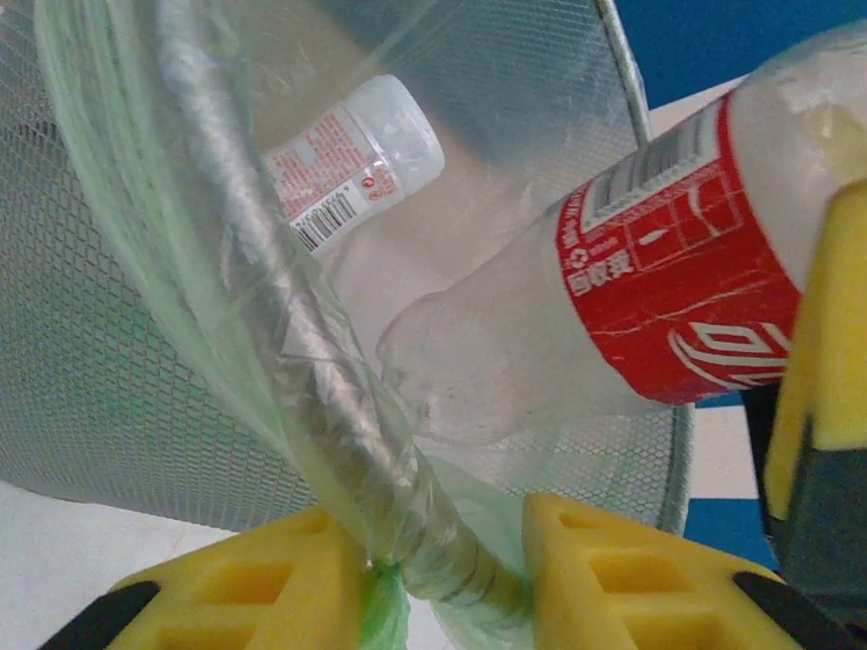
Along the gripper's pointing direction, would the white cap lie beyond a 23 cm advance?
No.
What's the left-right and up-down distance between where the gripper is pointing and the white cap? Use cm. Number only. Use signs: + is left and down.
[1.7, -4.6]
